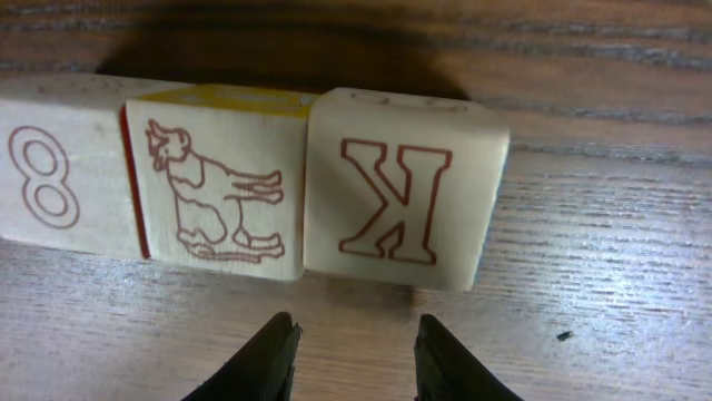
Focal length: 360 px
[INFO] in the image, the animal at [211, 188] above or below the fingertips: above
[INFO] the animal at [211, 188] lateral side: left
